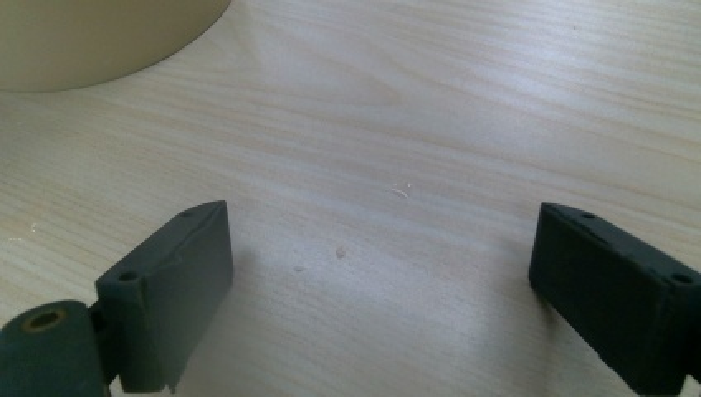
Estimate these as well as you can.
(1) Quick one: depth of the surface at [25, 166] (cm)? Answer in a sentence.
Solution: The distance between the lens and the surface at [25, 166] is 12.9 cm.
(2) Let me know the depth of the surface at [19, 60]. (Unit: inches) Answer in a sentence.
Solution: The z-distance from the camera to the surface at [19, 60] is 5.1 in.
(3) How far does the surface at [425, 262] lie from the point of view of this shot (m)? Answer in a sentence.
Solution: Seen from the camera, the surface at [425, 262] lies at a depth of 0.111 m.
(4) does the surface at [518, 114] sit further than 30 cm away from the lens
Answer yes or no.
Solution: no
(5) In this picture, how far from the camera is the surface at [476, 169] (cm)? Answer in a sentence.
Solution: The distance between the lens and the surface at [476, 169] is 12.5 cm.
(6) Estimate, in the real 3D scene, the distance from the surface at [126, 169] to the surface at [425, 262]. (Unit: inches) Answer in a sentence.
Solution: The surface at [425, 262] lies at a distance from the surface at [126, 169] of about 4.3 in.
